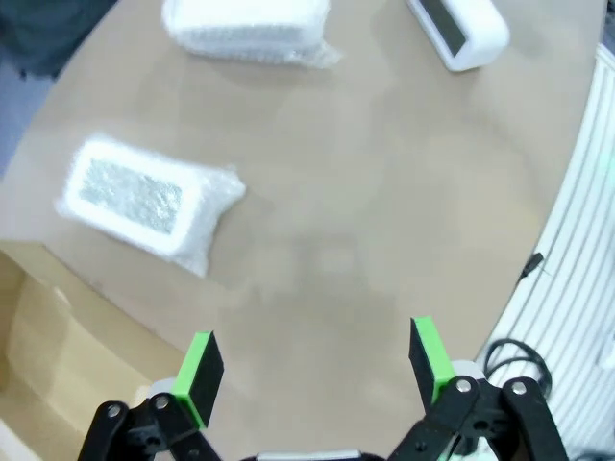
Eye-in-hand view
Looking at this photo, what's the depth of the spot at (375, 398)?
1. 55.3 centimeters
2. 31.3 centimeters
2

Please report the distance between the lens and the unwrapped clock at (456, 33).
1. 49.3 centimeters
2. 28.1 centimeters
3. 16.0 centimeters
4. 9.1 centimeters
2

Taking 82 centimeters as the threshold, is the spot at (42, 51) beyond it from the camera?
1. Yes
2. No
2

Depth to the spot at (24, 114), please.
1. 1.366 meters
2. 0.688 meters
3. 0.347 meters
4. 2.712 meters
1

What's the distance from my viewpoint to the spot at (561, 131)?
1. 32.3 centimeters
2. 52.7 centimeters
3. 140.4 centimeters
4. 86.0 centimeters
1

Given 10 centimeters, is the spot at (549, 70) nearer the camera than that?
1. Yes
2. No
2

